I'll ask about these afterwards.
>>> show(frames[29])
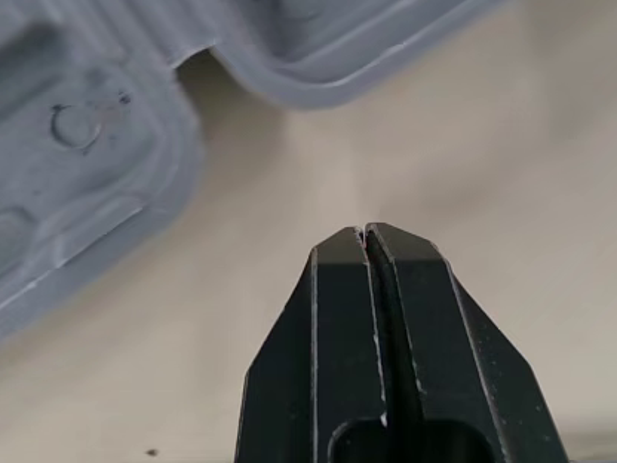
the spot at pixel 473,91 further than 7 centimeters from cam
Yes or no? Yes
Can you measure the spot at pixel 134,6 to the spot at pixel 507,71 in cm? 7.2 centimeters
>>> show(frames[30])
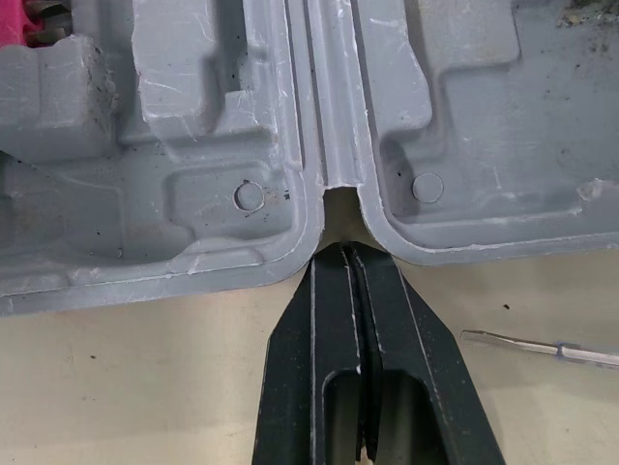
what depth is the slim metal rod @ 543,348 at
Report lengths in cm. 9.9 centimeters
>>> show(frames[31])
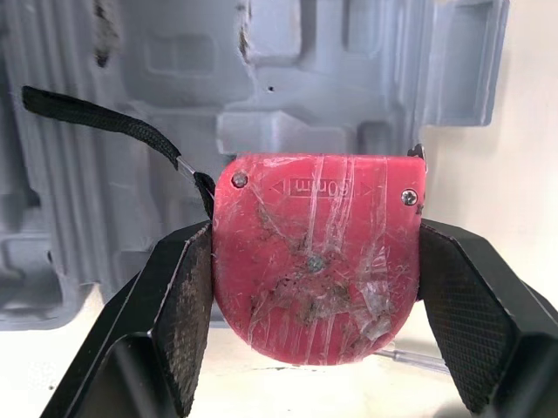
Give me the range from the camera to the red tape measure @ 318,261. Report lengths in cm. 8.9 centimeters
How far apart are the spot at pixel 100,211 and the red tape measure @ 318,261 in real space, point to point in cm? 7.8 centimeters
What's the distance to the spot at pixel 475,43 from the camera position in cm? 10.4 centimeters
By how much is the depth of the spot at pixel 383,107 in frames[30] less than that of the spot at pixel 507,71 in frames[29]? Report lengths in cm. 2.8 centimeters
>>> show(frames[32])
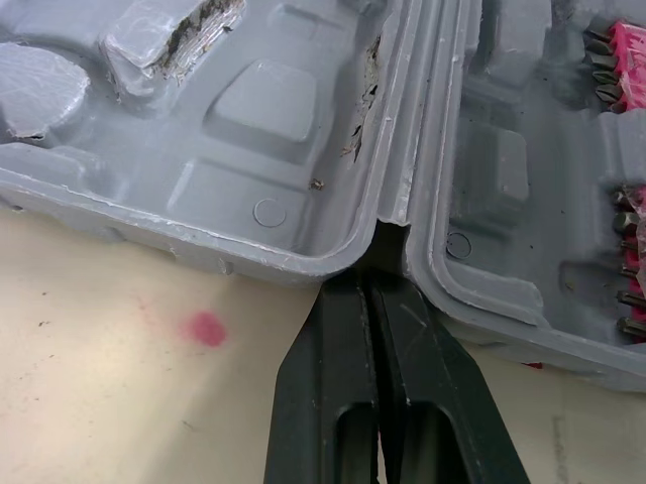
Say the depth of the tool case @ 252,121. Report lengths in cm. 10.4 centimeters
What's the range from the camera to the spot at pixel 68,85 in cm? 9.0 centimeters
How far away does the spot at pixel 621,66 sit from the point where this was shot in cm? 13.0 centimeters
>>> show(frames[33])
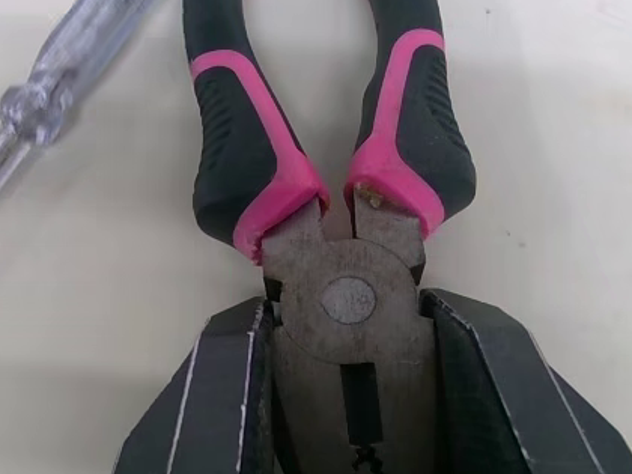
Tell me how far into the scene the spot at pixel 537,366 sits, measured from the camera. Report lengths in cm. 6.8 centimeters
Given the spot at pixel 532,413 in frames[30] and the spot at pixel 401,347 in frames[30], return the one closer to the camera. The spot at pixel 401,347 in frames[30]
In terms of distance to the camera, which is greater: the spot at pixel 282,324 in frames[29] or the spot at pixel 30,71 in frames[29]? The spot at pixel 30,71 in frames[29]
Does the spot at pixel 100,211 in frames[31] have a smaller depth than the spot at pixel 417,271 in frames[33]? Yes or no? No
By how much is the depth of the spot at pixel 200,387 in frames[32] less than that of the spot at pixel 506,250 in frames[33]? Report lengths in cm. 2.6 centimeters
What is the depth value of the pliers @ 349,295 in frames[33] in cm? 8.8 centimeters
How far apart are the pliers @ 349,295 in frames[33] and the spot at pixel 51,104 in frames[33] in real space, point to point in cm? 7.1 centimeters
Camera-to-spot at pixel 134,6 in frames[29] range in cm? 8.7 centimeters
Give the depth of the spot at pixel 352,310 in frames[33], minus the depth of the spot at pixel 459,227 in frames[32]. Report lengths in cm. -2.0 centimeters
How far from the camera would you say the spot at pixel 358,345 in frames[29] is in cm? 6.5 centimeters
